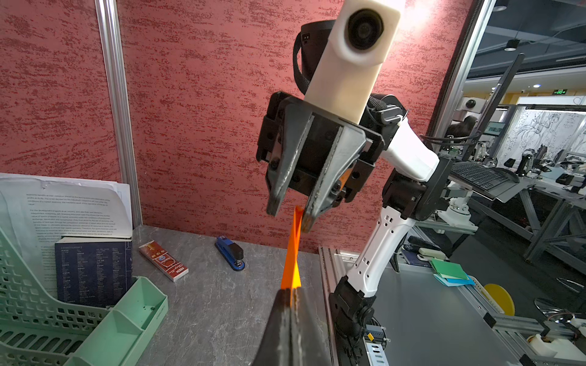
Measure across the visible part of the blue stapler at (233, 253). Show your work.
Actual span: about 14.0 cm
Opposite edges: (220, 236), (244, 268)
Span in pixels = sqrt((244 - 220)^2 + (268 - 236)^2) = 40 px
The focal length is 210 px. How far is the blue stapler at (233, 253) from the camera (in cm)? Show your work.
Depth = focal length * actual span / span in pixels = 210 * 14.0 / 40 = 73.5 cm
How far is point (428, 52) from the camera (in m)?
0.612
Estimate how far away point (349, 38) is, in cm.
12.5
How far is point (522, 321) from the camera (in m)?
0.645
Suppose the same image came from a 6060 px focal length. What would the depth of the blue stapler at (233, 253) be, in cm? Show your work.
Depth = focal length * actual span / span in pixels = 6060 * 14.0 / 40 = 2121.0 cm
